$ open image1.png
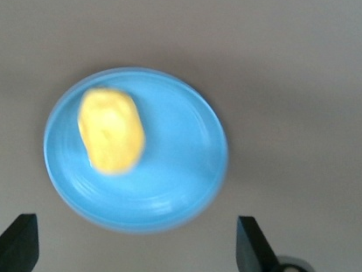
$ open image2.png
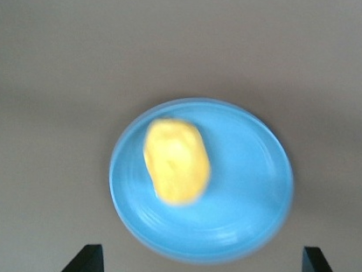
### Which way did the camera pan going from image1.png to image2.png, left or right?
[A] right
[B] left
B

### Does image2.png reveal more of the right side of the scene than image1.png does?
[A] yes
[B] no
B

